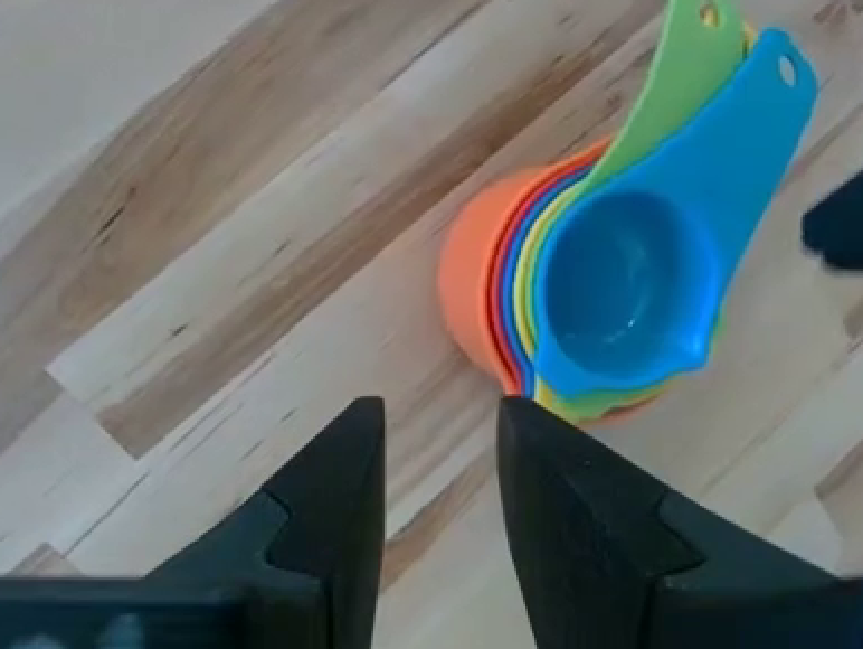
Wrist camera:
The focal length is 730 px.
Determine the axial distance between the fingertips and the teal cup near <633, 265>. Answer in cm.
13.0 cm

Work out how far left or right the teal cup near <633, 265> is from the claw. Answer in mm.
right by 71 mm

